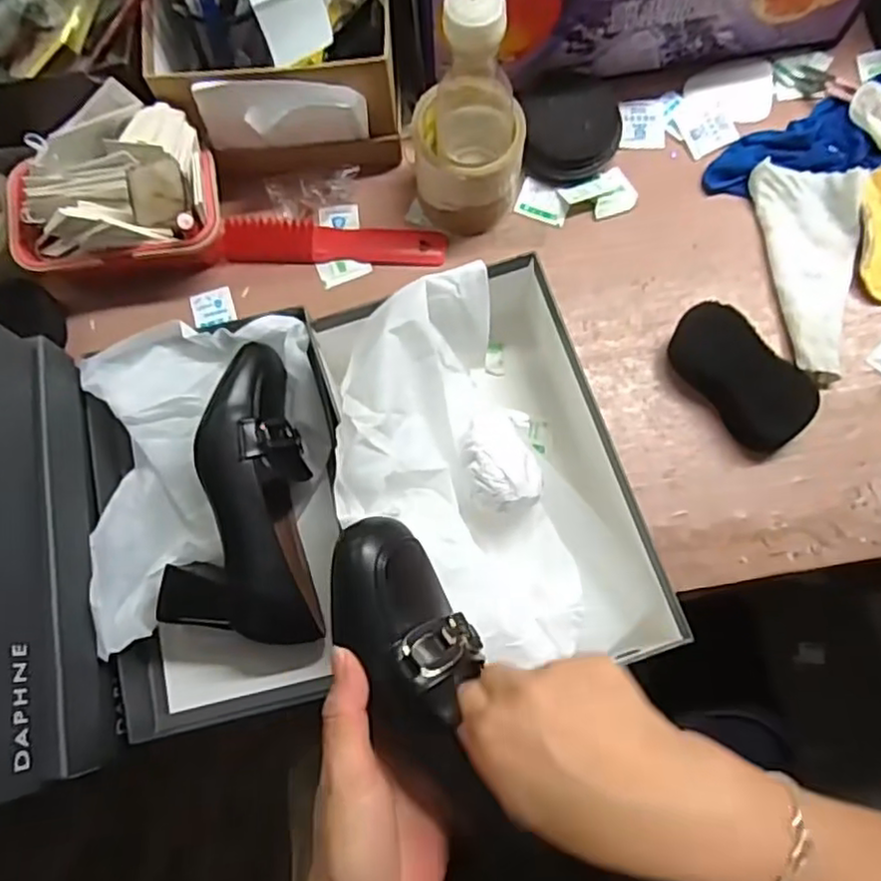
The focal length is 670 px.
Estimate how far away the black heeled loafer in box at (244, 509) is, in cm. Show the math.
Edges: (272, 348), (215, 629)
Real size ~ 21.8 cm
Size in pixels = sqrt((272 - 215)**2 + (629 - 348)**2) = 287 px
Depth = focal length * real size / size in pixels = 670 * 21.8 / 287 = 50.9 cm
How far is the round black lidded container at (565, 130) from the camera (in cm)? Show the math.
Edges: (568, 73), (568, 186)
Real size ~ 10.0 cm
Size in pixels = 186 - 73 = 113 px
Depth = focal length * real size / size in pixels = 670 * 10.0 / 113 = 59.3 cm
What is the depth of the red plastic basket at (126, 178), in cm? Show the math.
Edges: (6, 187), (218, 187)
Real size ~ 16.5 cm
Size in pixels = 218 - 6 = 212 px
Depth = focal length * real size / size in pixels = 670 * 16.5 / 212 = 52.1 cm
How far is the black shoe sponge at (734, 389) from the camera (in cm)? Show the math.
Edges: (681, 317), (798, 435)
Real size ~ 13.6 cm
Size in pixels = sqrt((798 - 681)**2 + (435 - 317)**2) = 166 px
Depth = focal length * real size / size in pixels = 670 * 13.6 / 166 = 54.9 cm
